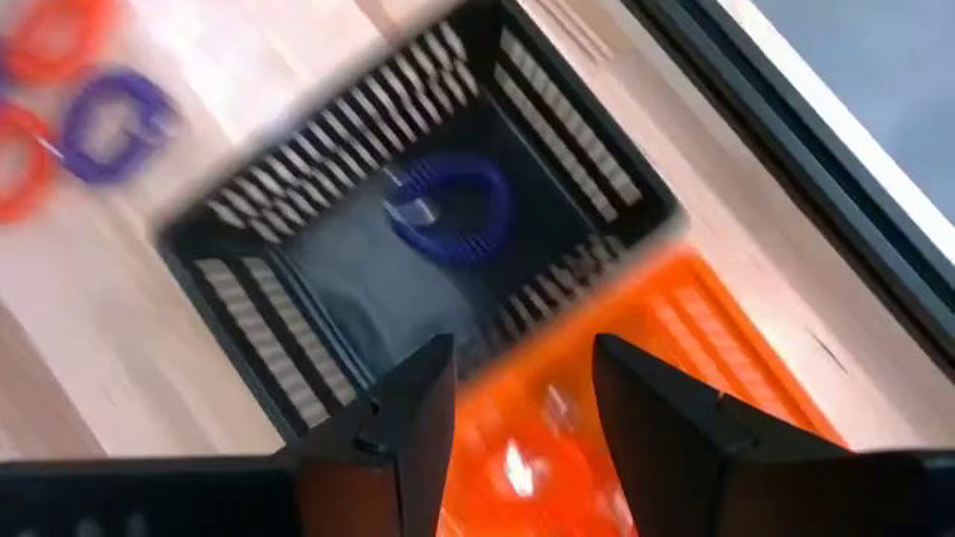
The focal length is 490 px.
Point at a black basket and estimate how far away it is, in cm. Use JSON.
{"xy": [320, 297], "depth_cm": 21.8}
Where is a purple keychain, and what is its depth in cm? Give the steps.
Pixel: (121, 82)
Edges: (68, 170), (155, 83)
Span in the image = sqrt((155 - 68)**2 + (170 - 83)**2) = 123 px
Physical span ~ 5.9 cm
Depth = focal length * physical span / span in the image = 490 * 5.9 / 123 = 23.5 cm
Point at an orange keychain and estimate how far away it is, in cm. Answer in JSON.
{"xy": [32, 52], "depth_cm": 23.5}
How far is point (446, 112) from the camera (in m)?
0.213
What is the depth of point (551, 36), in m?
0.222
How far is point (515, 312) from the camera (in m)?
0.212
